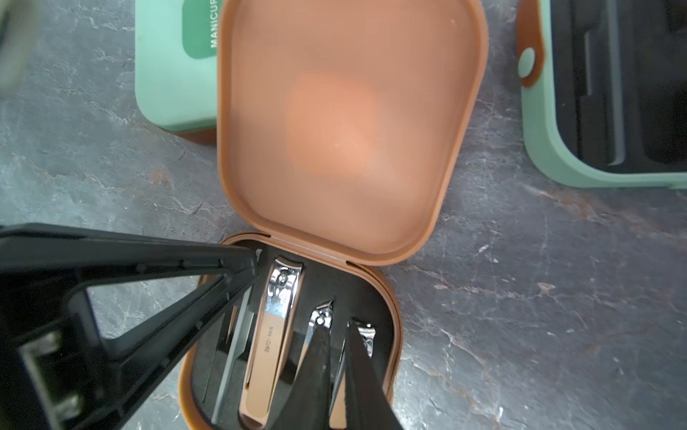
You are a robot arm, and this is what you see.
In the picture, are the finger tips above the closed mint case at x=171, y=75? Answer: no
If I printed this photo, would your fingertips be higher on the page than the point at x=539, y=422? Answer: yes
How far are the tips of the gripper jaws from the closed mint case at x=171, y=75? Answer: 159mm
